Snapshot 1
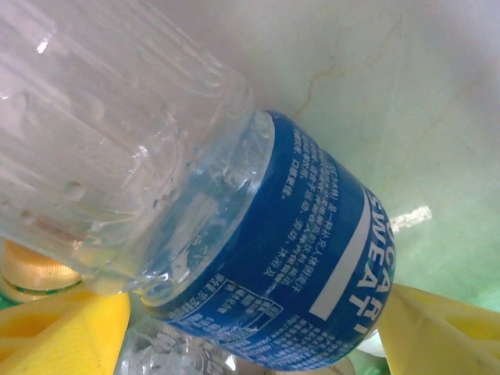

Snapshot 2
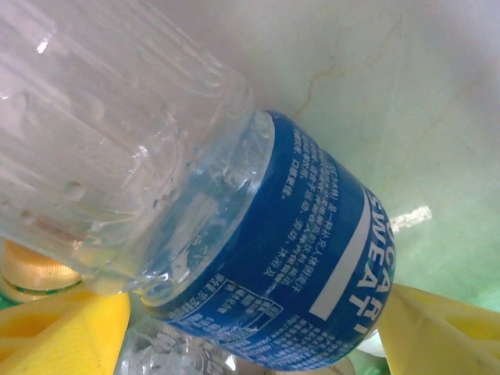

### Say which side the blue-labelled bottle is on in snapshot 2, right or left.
left

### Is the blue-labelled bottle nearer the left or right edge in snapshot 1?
left

